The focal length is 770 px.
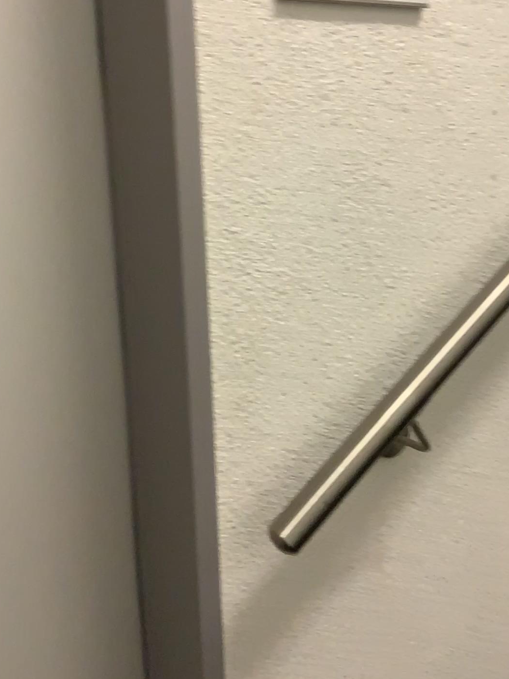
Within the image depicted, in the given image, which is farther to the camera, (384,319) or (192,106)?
(384,319)

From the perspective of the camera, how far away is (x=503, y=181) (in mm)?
1028

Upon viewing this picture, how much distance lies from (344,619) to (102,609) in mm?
318

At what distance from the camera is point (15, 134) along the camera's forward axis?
79cm

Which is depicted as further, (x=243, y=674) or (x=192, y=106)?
(x=243, y=674)

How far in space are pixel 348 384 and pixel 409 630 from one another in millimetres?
433

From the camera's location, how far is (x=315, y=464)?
0.90m

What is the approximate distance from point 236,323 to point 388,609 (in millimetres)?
523

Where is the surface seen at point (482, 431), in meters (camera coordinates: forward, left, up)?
(1.13, -0.33, -0.13)

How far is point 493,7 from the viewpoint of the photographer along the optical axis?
0.96 metres

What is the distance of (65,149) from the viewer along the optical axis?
2.71 feet

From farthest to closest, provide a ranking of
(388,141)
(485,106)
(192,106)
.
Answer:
1. (485,106)
2. (388,141)
3. (192,106)

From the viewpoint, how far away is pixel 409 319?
0.97 meters

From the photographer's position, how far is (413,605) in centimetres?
113

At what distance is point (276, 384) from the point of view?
2.90ft

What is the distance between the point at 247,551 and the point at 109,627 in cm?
24

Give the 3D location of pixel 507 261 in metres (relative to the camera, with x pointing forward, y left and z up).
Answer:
(1.03, -0.34, 0.11)

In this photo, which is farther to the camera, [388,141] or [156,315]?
[388,141]

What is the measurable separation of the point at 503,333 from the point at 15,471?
69cm

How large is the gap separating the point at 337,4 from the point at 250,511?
0.58 m

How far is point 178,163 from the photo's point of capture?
29.2 inches

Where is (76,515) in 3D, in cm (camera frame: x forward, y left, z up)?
(94, 21, -21)

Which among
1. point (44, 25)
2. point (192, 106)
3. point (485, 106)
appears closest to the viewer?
point (192, 106)
